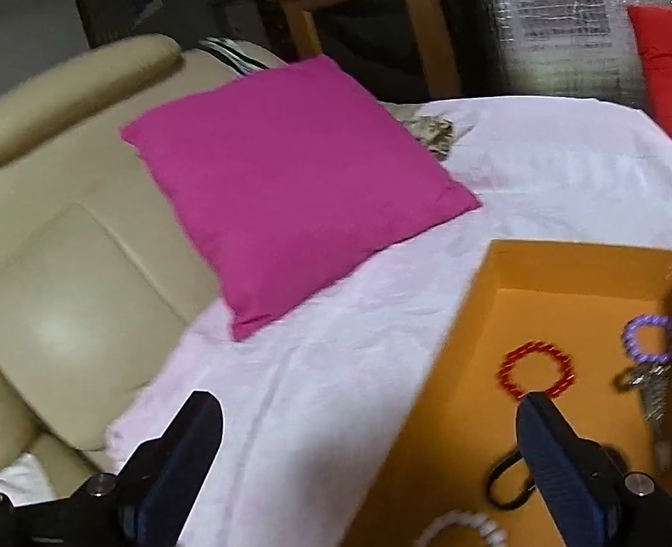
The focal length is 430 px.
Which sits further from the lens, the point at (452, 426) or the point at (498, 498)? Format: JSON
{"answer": "point at (452, 426)"}

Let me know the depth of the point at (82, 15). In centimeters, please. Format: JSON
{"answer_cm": 315.4}

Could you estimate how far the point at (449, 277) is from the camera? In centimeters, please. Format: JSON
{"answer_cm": 47.4}

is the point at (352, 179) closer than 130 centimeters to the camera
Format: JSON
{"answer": true}

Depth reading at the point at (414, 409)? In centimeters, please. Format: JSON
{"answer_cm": 27.5}

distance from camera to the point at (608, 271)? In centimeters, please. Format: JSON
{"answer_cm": 33.1}

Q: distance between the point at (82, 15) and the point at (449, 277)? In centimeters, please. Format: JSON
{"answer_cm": 459.3}

